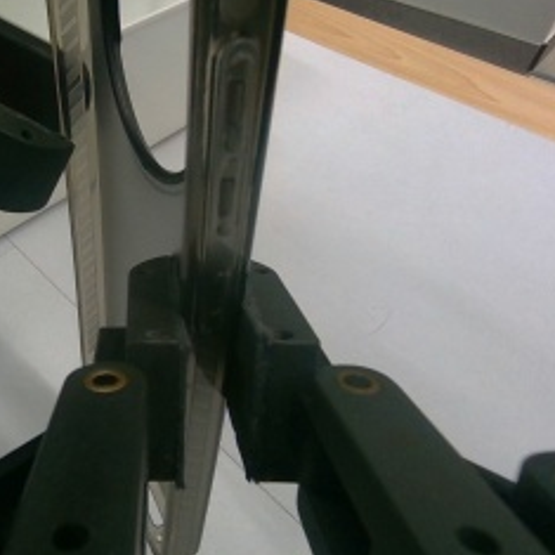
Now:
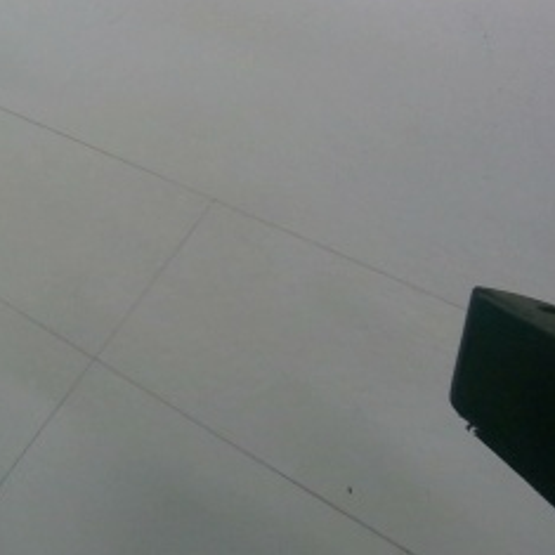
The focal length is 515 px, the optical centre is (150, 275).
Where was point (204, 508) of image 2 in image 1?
out of view
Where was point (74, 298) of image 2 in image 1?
out of view
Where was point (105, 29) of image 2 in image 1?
[364, 338]
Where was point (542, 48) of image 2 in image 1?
out of view
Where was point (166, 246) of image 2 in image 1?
out of view
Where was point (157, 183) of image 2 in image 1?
out of view
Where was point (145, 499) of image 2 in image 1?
out of view
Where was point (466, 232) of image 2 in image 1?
out of view
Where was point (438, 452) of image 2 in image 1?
out of view
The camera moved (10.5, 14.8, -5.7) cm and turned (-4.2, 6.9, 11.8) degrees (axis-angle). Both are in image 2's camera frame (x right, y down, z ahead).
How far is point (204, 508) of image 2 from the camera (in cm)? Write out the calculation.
Same point in image 1: out of view, so can't triangulate
Depth by eye ≈ 17.2 cm
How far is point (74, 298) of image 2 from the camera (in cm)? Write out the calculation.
Same point in image 1: out of view, so can't triangulate
Depth by eye ≈ 22.0 cm
